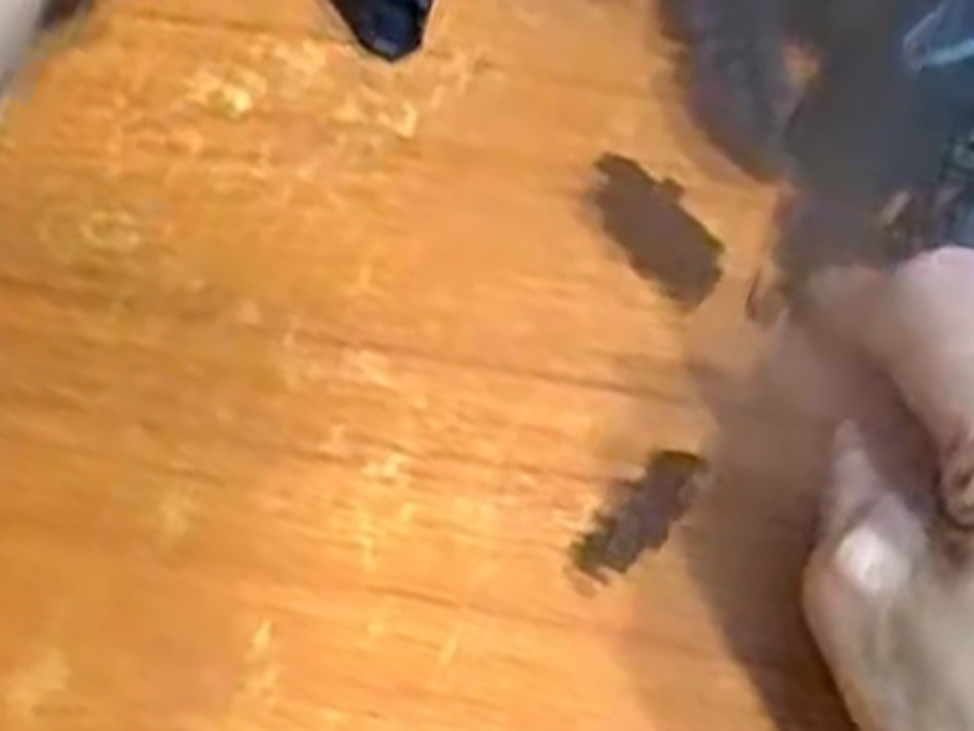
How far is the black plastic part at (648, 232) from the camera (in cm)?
39.0
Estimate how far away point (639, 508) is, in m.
0.366
